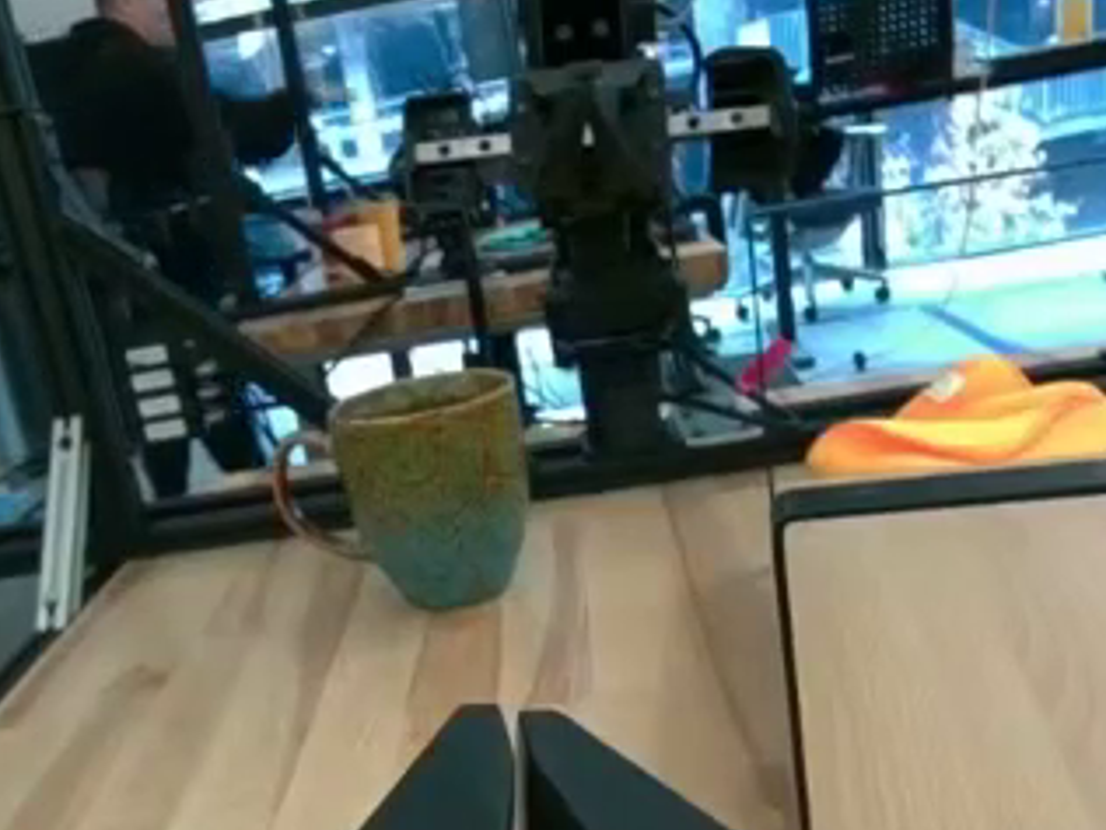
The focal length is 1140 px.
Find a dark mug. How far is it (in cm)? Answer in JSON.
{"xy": [428, 446], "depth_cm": 56.3}
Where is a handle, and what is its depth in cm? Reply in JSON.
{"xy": [313, 534], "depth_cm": 73.6}
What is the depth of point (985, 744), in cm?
33.3
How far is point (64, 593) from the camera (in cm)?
71.8
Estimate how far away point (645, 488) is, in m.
0.752
